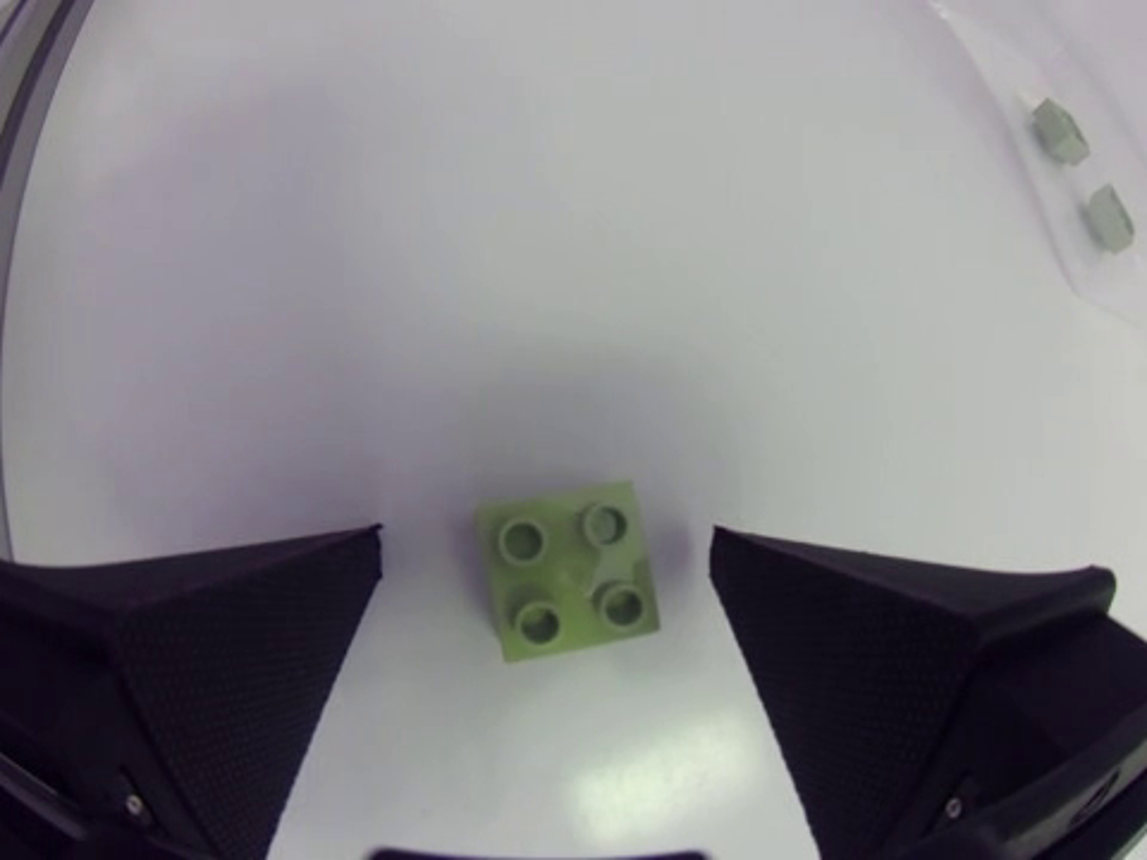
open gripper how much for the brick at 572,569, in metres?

About 0.032 m.

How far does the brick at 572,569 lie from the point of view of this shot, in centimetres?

10.3 cm or so.

